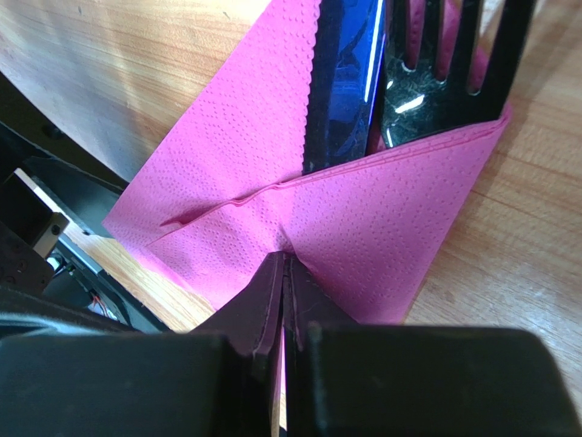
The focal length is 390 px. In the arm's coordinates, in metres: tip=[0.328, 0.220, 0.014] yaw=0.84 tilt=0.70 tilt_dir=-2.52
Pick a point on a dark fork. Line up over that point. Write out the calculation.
Dark fork: pixel (434, 101)
Going straight down, the gripper lands at: (290, 254)
Error right in the image ≈ 0.042 m
Error up in the image ≈ 0.079 m
Image right, in the arm's axes = (cos(yaw), sin(yaw)) = (cos(0.84), sin(0.84)) = (0.667, 0.745)
Image up, in the arm's axes = (-sin(yaw), cos(yaw)) = (-0.745, 0.667)
Move = error right * image right + error up * image up = 0.042 * (0.667, 0.745) + 0.079 * (-0.745, 0.667) = (-0.031, 0.084) m
New position = tip + move = (0.328, 0.220) + (-0.031, 0.084) = (0.297, 0.304) m
Length of the move = sqrt((-0.031)^2 + 0.084^2) = 0.090 m
Lined up before moving (within 0.02 m)? 0.090 >= 0.02, so no
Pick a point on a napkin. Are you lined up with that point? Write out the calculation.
Napkin: pixel (285, 218)
Going straight down, the gripper lands at: (290, 254)
Error right in the image ≈ 0.007 m
Error up in the image ≈ 0.030 m
Image right, in the arm's axes = (cos(yaw), sin(yaw)) = (cos(0.84), sin(0.84)) = (0.667, 0.745)
Image up, in the arm's axes = (-sin(yaw), cos(yaw)) = (-0.745, 0.667)
Move = error right * image right + error up * image up = 0.007 * (0.667, 0.745) + 0.030 * (-0.745, 0.667) = (-0.018, 0.025) m
New position = tip + move = (0.328, 0.220) + (-0.018, 0.025) = (0.310, 0.245) m
Length of the move = sqrt((-0.018)^2 + 0.025^2) = 0.031 m
Lined up (within 0.02 m)? 0.031 >= 0.02, so no
